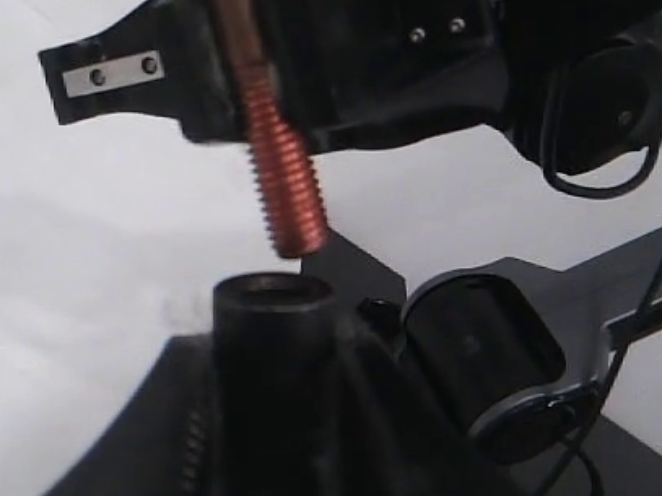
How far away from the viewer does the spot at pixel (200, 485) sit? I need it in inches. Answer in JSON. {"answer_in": 3.8}
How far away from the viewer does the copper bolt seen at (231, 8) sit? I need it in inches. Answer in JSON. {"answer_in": 5.7}
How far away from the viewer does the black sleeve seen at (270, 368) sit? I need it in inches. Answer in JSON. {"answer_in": 4.1}
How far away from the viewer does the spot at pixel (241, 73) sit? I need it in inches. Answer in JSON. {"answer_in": 5.9}
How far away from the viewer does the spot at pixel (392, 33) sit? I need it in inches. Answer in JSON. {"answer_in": 6.3}
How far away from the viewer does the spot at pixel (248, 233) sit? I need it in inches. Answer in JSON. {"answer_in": 25.2}
